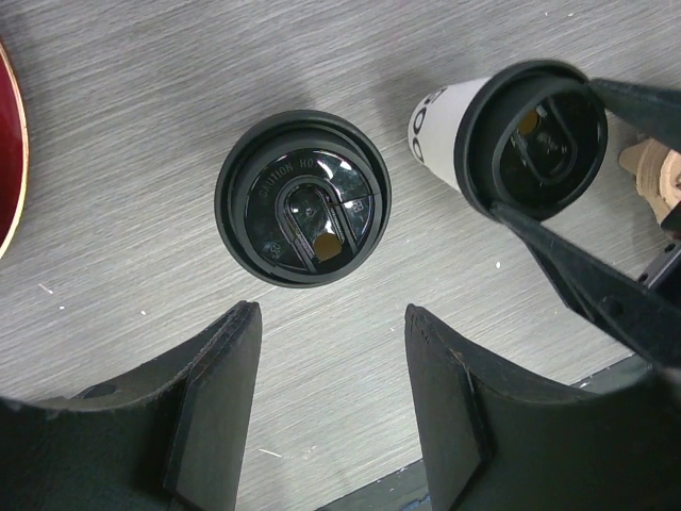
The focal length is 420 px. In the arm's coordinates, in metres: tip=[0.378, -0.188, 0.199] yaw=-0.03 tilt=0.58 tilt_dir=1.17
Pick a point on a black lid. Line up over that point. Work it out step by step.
Black lid: at (303, 188)
Going straight down, the gripper lands at: (304, 255)
Error right in the image ≈ 0.000 m
Error up in the image ≈ 0.033 m
Image right, in the arm's axes = (cos(yaw), sin(yaw)) = (cos(-0.03), sin(-0.03)) = (1.000, -0.030)
Image up, in the arm's axes = (-sin(yaw), cos(yaw)) = (0.030, 1.000)
Move = error right · image right + error up · image up = 0.000 · (1.000, -0.030) + 0.033 · (0.030, 1.000) = (0.001, 0.033) m
Goal = tip + move = (0.378, -0.188) + (0.001, 0.033) = (0.379, -0.155) m
Length of the move = √(0.001² + 0.033²) = 0.033 m
Lined up before the move (within 0.02 m)? 0.033 ≥ 0.02, so no
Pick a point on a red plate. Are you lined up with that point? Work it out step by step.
Red plate: at (13, 169)
Going straight down, the gripper lands at: (304, 255)
Error right in the image ≈ -0.160 m
Error up in the image ≈ 0.034 m
Image right, in the arm's axes = (cos(yaw), sin(yaw)) = (cos(-0.03), sin(-0.03)) = (1.000, -0.030)
Image up, in the arm's axes = (-sin(yaw), cos(yaw)) = (0.030, 1.000)
Move = error right · image right + error up · image up = -0.160 · (1.000, -0.030) + 0.034 · (0.030, 1.000) = (-0.159, 0.039) m
Goal = tip + move = (0.378, -0.188) + (-0.159, 0.039) = (0.219, -0.149) m
Length of the move = √((-0.159)² + 0.039²) = 0.164 m
Lined up (within 0.02 m)? 0.164 ≥ 0.02, so no
